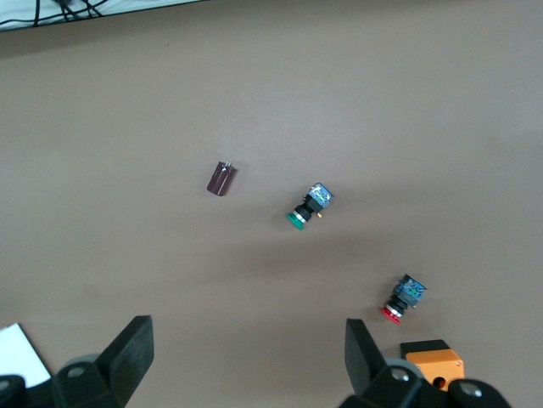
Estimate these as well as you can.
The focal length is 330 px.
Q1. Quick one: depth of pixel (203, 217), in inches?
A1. It's about 22.3 inches away.

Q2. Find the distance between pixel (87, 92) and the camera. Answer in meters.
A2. Around 0.552 meters.

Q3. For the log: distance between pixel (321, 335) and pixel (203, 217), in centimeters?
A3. Straight line: 29.5 centimeters.

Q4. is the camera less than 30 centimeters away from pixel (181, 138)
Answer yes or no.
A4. no

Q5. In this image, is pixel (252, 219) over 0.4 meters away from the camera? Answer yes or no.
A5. yes

